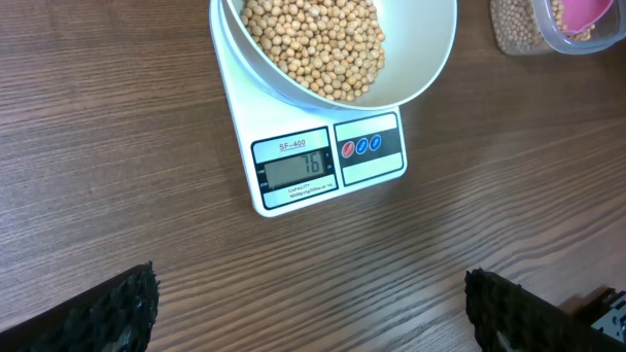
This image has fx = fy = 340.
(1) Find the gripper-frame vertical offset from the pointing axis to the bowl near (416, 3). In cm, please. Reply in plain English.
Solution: In the gripper's own frame, the bowl's up/down displacement from the approach line is 7.3 cm up.
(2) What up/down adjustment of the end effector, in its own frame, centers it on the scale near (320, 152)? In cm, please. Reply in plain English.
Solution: The up/down offset of the scale near (320, 152) from the tool axis, in the gripper frame, is 4.0 cm down.
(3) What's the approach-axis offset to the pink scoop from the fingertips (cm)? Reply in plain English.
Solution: Counting only the direction the gripper points, the pink scoop is ahead of the jaw tips by 31.8 cm.
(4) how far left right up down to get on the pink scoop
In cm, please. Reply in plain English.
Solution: In its own frame, the gripper should go toward the pink scoop by 27.7 cm to the right and 6.5 cm up.
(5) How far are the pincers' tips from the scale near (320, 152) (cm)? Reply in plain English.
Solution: Right now, the scale is 18.9 cm from the gripper tips.
